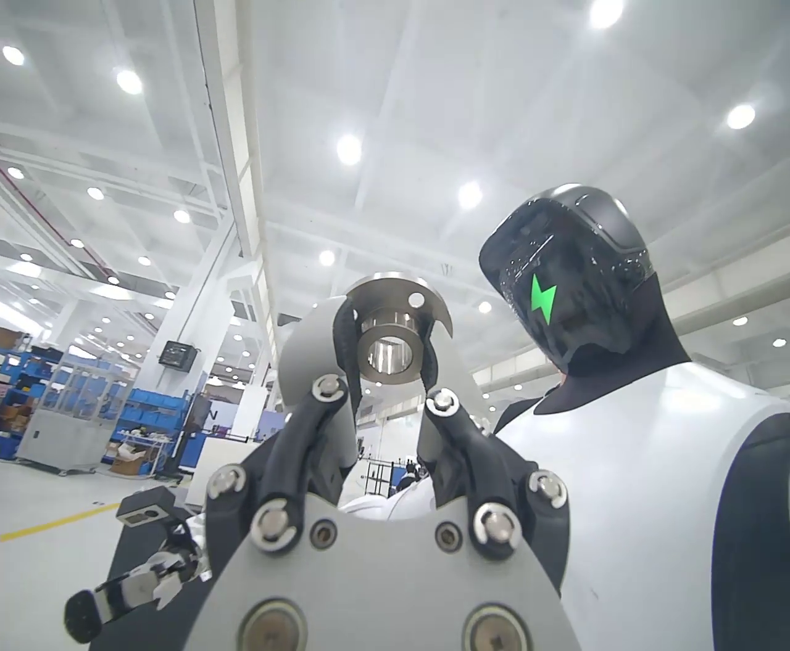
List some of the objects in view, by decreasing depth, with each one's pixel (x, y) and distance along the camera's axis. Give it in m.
1. blue storage bin: [165, 421], 5.992 m
2. blue storage bin: [147, 417], 5.837 m
3. blue storage bin: [130, 413], 5.638 m
4. cardboard box: [132, 468], 5.444 m
5. metal utility cart: [71, 428], 4.276 m
6. black white humanoid robot: [674, 469], 0.187 m

